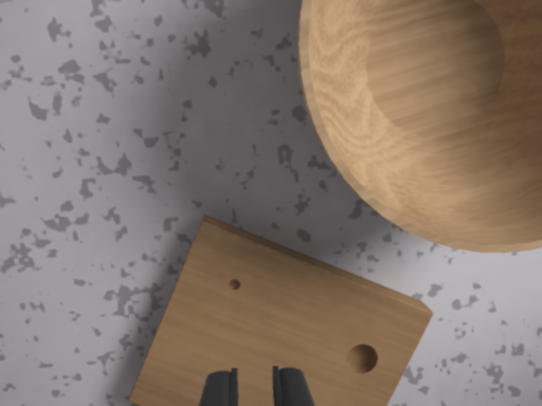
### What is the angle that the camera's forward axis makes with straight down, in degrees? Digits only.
11

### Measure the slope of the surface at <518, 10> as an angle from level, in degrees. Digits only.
41

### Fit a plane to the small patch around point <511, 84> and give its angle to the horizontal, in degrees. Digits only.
41

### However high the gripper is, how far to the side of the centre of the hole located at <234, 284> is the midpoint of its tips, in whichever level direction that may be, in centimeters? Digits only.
1.7

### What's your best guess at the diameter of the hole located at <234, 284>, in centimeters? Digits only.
0.5

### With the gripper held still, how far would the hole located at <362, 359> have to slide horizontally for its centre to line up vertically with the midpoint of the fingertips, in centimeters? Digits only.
7.2

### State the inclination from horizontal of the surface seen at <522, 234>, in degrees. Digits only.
85

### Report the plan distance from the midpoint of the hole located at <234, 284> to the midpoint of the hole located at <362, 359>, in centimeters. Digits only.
6.8

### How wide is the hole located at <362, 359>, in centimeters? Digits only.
1.5

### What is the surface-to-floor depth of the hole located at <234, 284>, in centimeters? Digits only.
0.3

